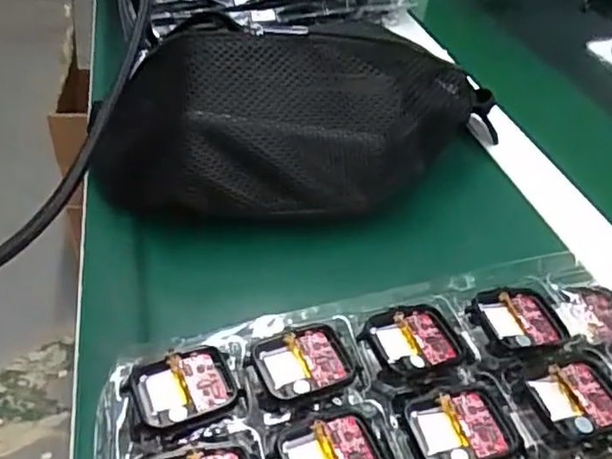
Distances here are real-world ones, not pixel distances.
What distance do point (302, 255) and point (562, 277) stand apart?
0.497ft

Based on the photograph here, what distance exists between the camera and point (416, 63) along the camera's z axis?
1.374ft

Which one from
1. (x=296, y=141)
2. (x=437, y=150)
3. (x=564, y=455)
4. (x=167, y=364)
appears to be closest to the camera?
(x=564, y=455)

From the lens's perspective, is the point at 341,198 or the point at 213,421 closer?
the point at 213,421

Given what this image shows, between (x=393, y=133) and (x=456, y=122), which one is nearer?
(x=393, y=133)

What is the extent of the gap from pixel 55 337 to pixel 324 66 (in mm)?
960

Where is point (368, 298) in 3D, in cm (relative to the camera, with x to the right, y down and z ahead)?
(3.3, 3.6, 33.0)

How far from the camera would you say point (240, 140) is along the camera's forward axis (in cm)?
37.4

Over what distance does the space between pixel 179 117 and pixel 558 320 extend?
24.3 centimetres

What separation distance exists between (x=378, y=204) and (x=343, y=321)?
109 millimetres

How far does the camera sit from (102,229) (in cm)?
39.8

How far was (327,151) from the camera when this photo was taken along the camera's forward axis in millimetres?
383

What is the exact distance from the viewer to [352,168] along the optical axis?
39.2 centimetres

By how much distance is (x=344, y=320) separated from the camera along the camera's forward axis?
12.70 inches

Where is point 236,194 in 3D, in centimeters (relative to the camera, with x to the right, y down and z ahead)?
(-4.2, -2.2, 38.5)

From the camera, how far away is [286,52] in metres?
0.383

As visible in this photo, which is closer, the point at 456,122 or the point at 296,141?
the point at 296,141

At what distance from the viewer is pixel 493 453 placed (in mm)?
269

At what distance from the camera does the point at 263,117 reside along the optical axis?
37.6 cm

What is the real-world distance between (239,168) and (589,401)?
0.223 meters

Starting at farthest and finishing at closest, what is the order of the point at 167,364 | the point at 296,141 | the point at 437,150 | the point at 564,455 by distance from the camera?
1. the point at 437,150
2. the point at 296,141
3. the point at 167,364
4. the point at 564,455

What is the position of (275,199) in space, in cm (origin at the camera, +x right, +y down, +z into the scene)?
(-1.9, -1.9, 38.9)

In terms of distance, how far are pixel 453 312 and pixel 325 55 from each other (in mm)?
175
